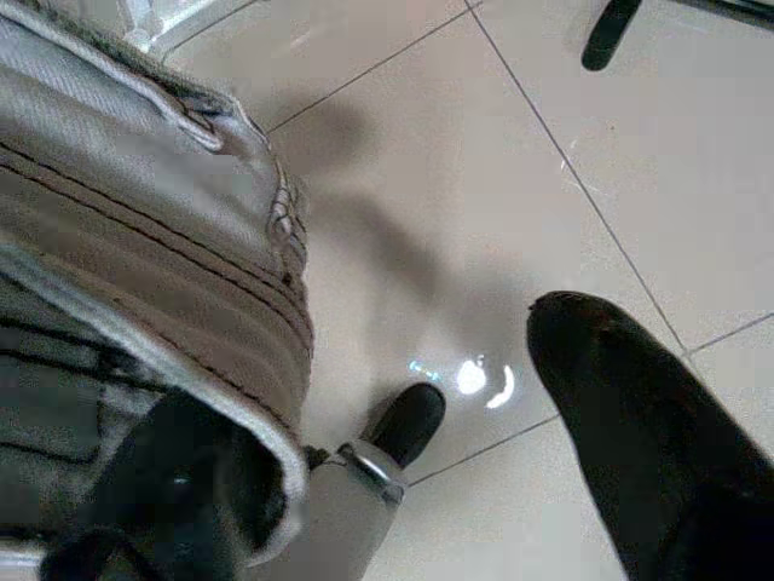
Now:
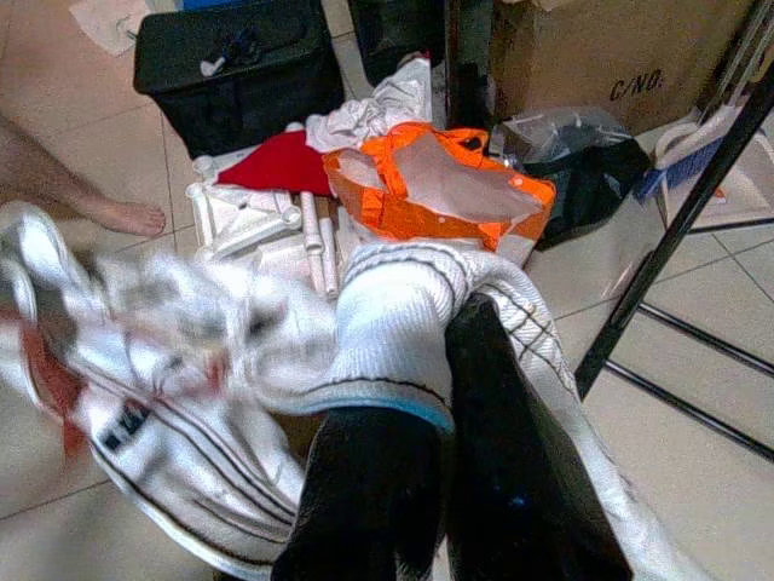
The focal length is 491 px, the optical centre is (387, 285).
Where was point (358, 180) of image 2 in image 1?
out of view
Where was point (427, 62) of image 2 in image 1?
out of view
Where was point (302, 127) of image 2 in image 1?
out of view
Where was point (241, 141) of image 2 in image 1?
out of view
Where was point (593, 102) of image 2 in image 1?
out of view
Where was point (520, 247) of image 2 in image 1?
out of view
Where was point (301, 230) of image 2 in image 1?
out of view
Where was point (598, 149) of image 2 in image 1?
out of view
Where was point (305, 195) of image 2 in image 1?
out of view
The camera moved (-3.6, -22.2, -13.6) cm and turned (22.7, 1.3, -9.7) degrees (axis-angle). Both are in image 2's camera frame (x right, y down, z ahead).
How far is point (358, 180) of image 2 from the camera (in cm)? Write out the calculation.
In image 1: out of view, so can't triangulate
Depth ~ 85.6 cm
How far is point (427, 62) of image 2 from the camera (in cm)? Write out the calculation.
In image 1: out of view, so can't triangulate
Depth ~ 108.1 cm
